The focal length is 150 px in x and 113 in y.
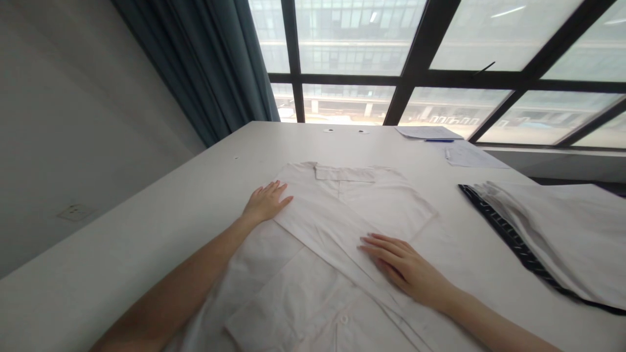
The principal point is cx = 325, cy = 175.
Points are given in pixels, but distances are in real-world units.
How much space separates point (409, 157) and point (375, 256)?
1.756 feet

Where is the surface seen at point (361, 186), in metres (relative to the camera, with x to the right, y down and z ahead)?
(0.108, 0.043, 0.463)

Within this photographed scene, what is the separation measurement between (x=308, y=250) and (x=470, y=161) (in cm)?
74.9

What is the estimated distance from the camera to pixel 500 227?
345mm

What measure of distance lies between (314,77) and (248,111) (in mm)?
595

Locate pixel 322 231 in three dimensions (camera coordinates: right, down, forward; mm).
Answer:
(-8, 163, 340)

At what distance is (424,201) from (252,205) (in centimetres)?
44.4

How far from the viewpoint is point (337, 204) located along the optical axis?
405 millimetres

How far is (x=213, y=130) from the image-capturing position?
3.969 feet

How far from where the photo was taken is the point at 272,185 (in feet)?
1.452

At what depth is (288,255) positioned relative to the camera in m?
0.297

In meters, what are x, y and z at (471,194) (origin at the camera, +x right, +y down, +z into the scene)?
(0.419, 0.072, 0.437)

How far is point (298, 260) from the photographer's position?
0.290m

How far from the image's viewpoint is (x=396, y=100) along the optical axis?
45.87 inches

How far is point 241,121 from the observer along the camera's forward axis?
3.917 ft

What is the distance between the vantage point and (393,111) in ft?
4.063

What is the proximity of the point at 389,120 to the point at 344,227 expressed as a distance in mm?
1328
